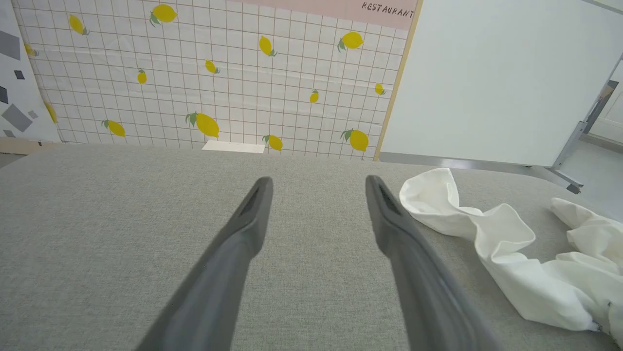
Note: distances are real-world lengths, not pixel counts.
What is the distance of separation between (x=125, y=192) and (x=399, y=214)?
0.34m

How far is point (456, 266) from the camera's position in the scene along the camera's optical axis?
25.6cm

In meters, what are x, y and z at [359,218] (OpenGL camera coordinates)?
(0.066, -0.066, -0.309)

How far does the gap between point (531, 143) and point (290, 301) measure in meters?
1.61

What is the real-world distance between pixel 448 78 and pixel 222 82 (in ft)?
3.10

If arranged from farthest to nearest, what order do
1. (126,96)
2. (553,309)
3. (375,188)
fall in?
(126,96) > (553,309) > (375,188)

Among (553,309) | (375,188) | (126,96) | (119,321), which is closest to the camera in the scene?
(375,188)

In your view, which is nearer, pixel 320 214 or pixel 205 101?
pixel 320 214

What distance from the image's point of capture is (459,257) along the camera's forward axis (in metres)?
0.27

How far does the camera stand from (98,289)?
19.3cm

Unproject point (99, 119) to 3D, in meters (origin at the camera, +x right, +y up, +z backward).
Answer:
(-0.786, 0.181, -0.884)

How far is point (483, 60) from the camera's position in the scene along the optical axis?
1012mm

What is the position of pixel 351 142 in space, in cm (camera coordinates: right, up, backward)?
(17.7, 10.2, -98.8)

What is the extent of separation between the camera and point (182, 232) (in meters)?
0.25

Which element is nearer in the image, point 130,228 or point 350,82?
point 130,228

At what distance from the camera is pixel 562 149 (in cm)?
126.6

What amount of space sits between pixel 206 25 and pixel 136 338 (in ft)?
2.77

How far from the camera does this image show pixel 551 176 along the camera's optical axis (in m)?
1.32

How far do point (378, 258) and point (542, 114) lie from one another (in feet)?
4.82

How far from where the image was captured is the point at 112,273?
0.679 ft

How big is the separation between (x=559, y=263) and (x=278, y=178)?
0.36 m

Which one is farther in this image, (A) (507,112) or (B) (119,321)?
(A) (507,112)

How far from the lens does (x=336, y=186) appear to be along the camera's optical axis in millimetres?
368
